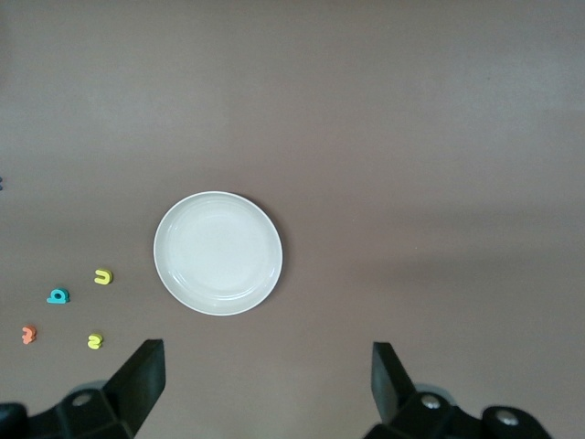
Query: Roughly how far is the spot at pixel [503, 333] from the beige plate seen at [218, 253] in the actual scene?
Result: 19.1 inches
Query: How far apart are the spot at pixel [202, 127] and the spot at pixel [526, 198] in real space, point to point?
Result: 19.7 inches
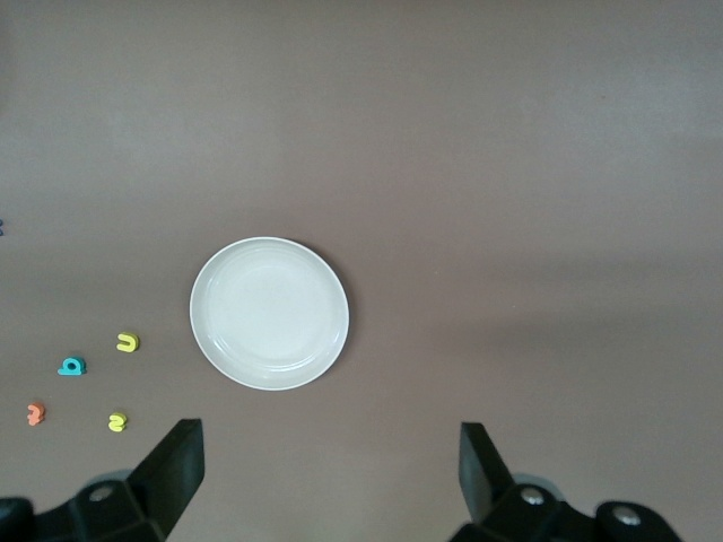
Query: Roughly how far is the beige plate seen at [269, 312] from the spot at pixel [679, 138] in the actual scene?
Result: 21.0 inches
Query: How far apart are the spot at pixel [88, 234] and the spot at pixel [658, 427] in real space, point to point?
Result: 31.1 inches
